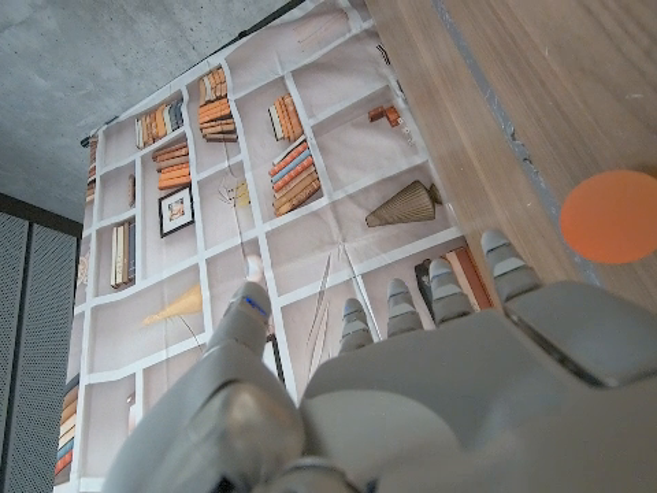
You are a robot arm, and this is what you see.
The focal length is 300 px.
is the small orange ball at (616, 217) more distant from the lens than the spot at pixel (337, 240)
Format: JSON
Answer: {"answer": false}
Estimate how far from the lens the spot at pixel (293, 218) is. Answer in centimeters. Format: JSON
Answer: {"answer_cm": 60.9}
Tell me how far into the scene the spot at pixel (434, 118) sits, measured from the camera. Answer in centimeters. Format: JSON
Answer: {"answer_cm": 45.8}
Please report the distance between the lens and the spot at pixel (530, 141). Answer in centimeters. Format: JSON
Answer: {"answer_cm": 23.6}
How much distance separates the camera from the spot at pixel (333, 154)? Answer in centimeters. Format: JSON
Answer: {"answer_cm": 63.4}
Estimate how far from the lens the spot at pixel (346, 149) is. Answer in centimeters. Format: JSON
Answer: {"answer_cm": 62.7}
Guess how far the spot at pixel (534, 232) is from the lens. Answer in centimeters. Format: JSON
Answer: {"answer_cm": 27.0}
